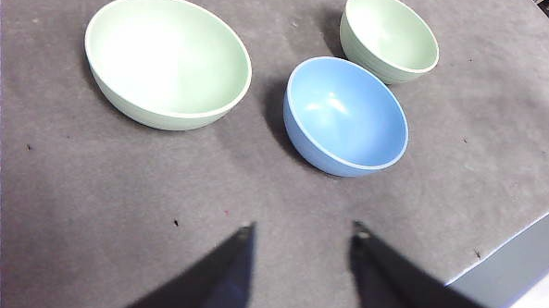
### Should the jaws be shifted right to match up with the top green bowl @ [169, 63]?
no

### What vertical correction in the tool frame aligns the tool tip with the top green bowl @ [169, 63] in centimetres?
0.8 up

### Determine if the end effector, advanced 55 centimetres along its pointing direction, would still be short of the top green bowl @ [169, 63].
no

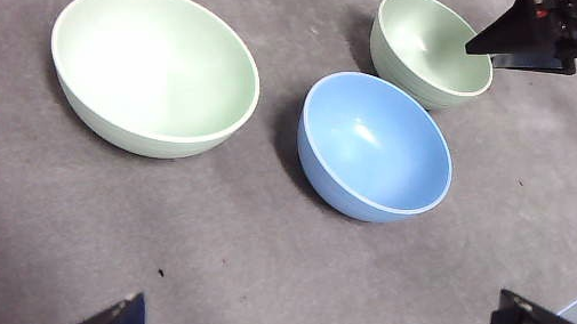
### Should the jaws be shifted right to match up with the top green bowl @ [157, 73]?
no

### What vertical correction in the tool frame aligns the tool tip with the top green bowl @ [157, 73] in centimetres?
2.6 up

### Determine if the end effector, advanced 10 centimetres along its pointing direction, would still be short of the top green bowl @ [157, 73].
yes

